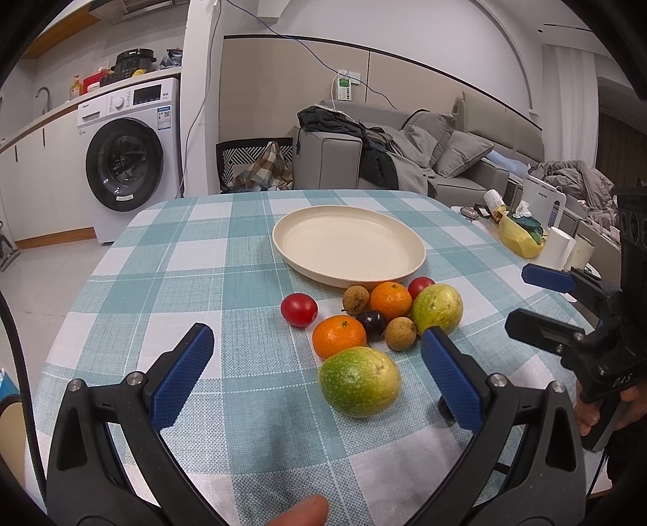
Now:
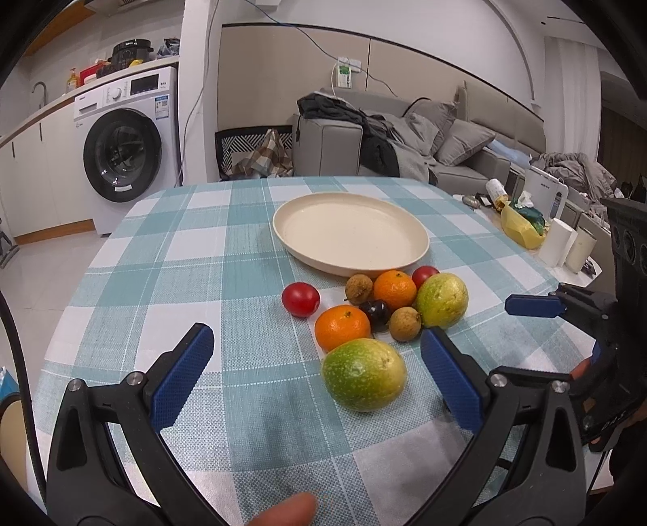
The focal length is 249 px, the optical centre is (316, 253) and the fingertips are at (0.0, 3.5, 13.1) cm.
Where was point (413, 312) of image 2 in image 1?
[408, 322]
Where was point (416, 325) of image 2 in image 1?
[411, 335]
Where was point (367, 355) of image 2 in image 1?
[362, 362]
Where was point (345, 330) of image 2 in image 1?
[341, 339]
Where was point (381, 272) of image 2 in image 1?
[377, 283]
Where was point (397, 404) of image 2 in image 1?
[392, 410]
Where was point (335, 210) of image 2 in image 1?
[334, 223]
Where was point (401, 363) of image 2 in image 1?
[396, 371]
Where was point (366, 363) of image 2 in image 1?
[360, 370]
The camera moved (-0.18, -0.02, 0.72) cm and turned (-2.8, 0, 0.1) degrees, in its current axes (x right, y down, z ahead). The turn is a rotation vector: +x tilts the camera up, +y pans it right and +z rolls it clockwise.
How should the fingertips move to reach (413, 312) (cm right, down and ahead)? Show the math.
Same point in image 1: (408, 322)
Lens distortion: small
Without the rotation = (408, 322) rotated by (2.8, 0, -0.1) degrees = (407, 309)
Parallax in x = 407 − 413 = -6 px, too small to triangulate
Depth by eye ≈ 18.4 cm
Right of the camera ≈ 7.7 cm
Down from the camera ≈ 4.7 cm
Offset = (right, down, depth) − fingertips = (7.7, 4.7, 18.4) − (0.0, 3.5, 13.1) = (7.7, 1.2, 5.3) cm
Is that point where the fingertips would close? no
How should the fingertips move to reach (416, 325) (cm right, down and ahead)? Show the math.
Same point in image 1: (411, 335)
Lens distortion: small
Without the rotation = (411, 335) rotated by (2.8, 0, -0.1) degrees = (410, 322)
Parallax in x = 410 − 416 = -6 px, too small to triangulate
Depth by eye ≈ 17.9 cm
Right of the camera ≈ 7.9 cm
Down from the camera ≈ 5.7 cm
Offset = (right, down, depth) − fingertips = (7.9, 5.7, 17.9) − (0.0, 3.5, 13.1) = (7.9, 2.2, 4.8) cm
Is that point where the fingertips would close? no
